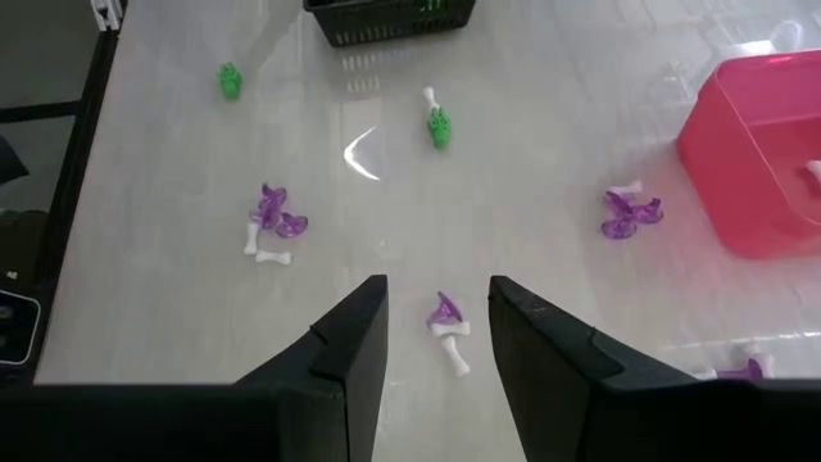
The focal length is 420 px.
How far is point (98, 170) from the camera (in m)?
0.344
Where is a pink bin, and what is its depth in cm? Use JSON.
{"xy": [748, 143], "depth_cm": 24.9}
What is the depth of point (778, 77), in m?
0.289
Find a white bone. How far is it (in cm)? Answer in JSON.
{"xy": [449, 342], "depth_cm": 26.5}
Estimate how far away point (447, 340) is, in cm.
26.6
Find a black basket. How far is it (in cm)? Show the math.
Position in the image: (357, 21)
Edges: (320, 23), (466, 23)
Apparent span = 466 - 320 = 146 px
Actual span ≈ 13.3 cm
Distance = focal length × actual span / apparent span = 420 × 13.3 / 146 = 38.3 cm
